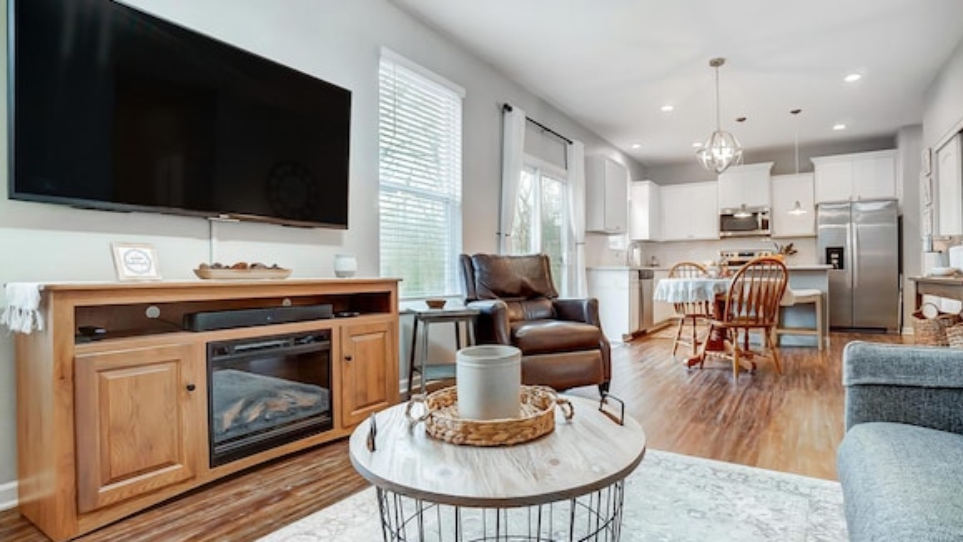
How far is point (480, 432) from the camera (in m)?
1.087
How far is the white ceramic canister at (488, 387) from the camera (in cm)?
114.6
